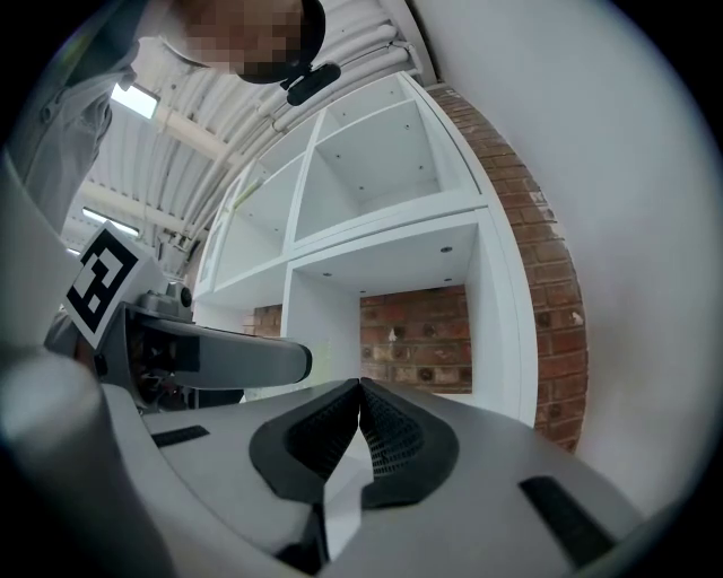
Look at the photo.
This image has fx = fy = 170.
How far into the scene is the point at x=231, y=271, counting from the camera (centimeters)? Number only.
49.8
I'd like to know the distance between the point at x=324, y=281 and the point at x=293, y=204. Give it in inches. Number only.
6.5
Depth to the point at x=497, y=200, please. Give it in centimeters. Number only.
13.2
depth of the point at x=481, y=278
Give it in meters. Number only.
0.167
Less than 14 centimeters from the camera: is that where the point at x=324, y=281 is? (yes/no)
no
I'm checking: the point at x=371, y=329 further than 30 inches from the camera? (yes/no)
no
